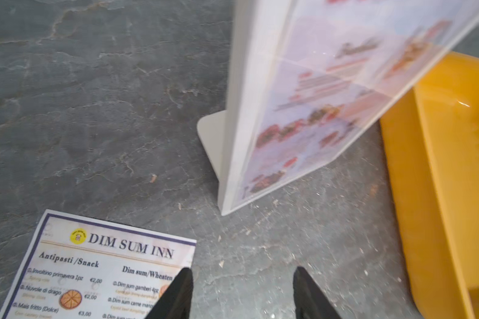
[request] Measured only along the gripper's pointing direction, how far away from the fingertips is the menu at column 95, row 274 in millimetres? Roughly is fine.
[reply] 61
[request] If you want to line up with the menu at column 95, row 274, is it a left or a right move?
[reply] left
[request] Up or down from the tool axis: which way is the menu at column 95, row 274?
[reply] down
